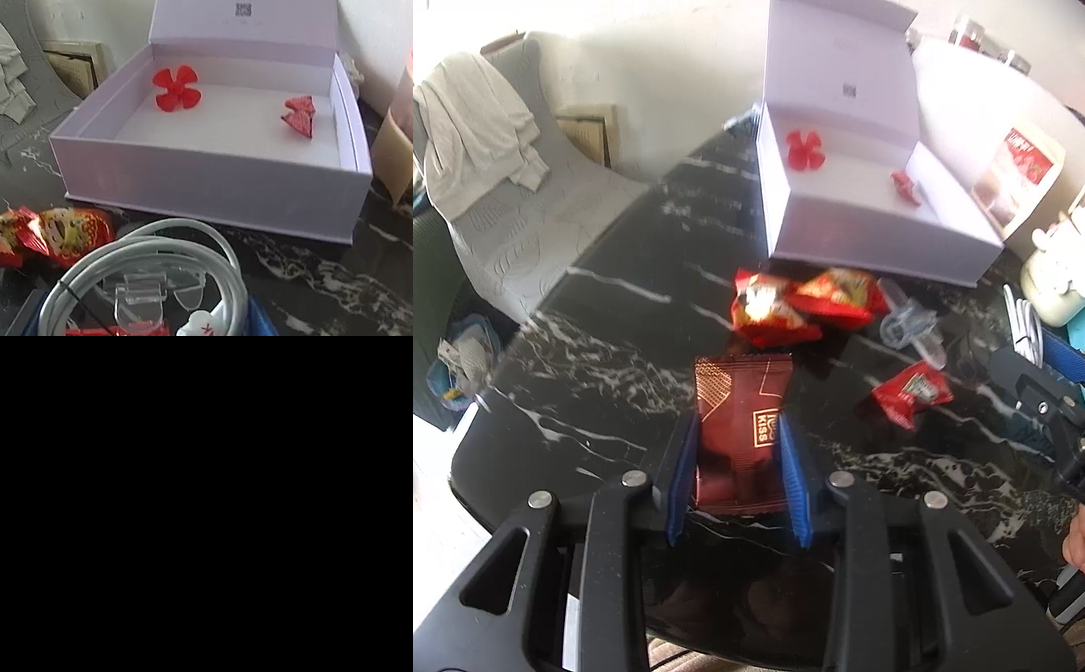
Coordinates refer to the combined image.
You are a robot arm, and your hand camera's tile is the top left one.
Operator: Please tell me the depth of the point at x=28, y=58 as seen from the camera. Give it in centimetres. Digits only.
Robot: 88.4
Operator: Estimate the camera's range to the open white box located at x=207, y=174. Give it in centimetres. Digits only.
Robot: 22.1
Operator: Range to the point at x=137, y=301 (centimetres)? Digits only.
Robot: 17.9
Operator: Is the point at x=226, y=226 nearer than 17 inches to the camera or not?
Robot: Yes.
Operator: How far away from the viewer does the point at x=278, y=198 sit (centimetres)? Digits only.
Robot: 22.0
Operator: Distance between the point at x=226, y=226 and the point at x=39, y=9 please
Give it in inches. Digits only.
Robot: 43.6
